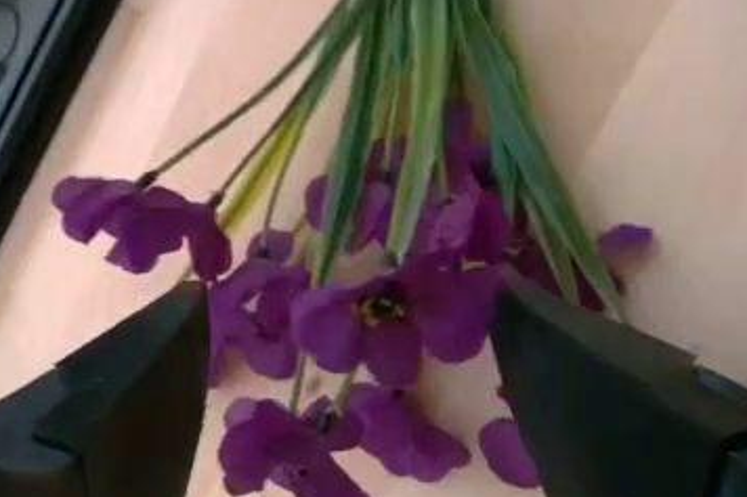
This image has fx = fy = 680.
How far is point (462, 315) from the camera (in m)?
0.14
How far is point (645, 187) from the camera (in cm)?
15.0
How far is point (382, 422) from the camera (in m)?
0.16
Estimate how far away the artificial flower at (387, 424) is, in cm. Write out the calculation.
Physical size ≈ 2.8 cm
Edge pixels: (350, 393), (446, 474)
Apparent size = √((446 - 350)² + (474 - 393)²) = 126 px
Distance from the camera = focal length · physical size / apparent size = 680 · 2.8 / 126 = 15.1 cm
